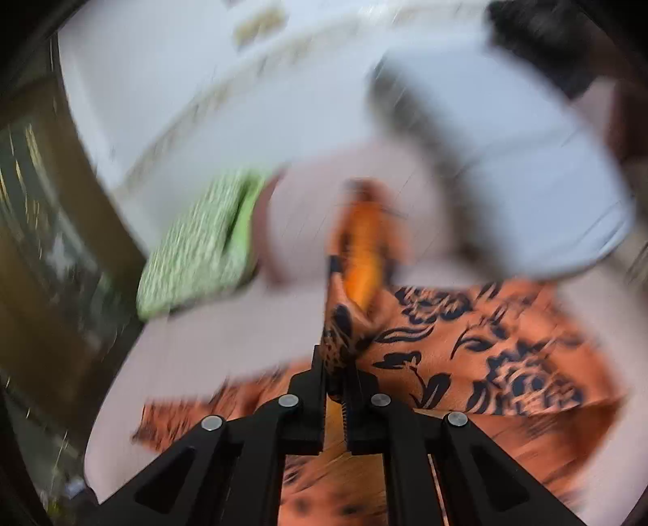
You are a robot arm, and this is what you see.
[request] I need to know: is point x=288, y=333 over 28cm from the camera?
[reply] Yes.
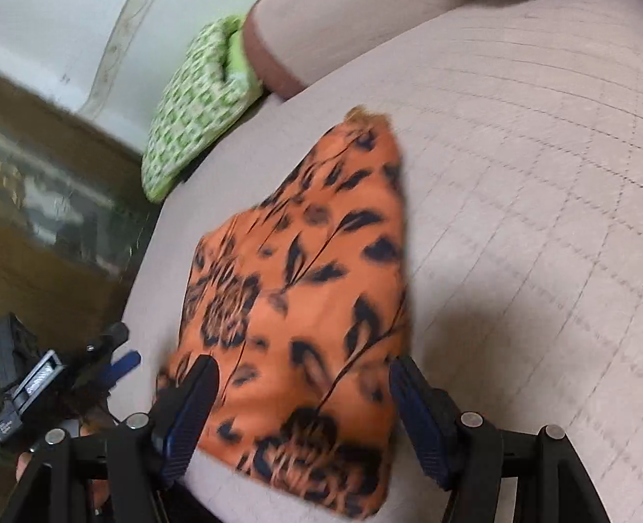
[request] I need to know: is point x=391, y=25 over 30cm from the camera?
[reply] Yes.
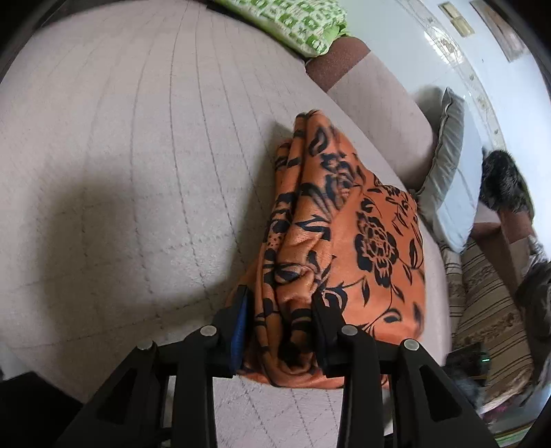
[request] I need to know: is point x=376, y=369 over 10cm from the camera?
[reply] No.
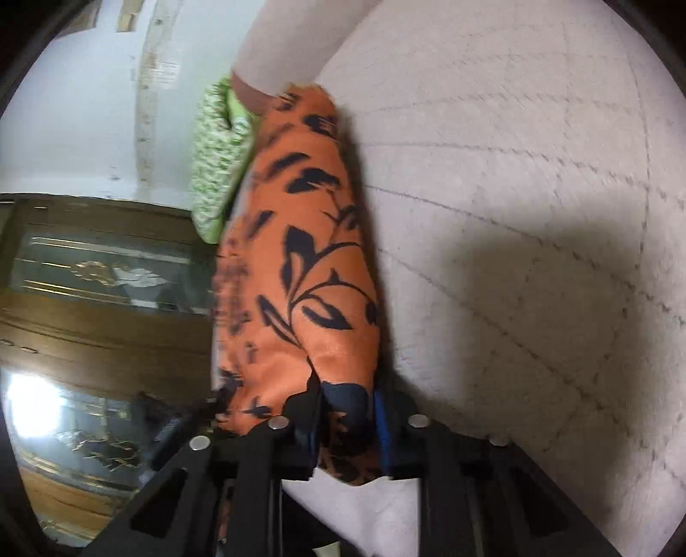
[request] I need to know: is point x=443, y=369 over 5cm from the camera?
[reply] Yes.
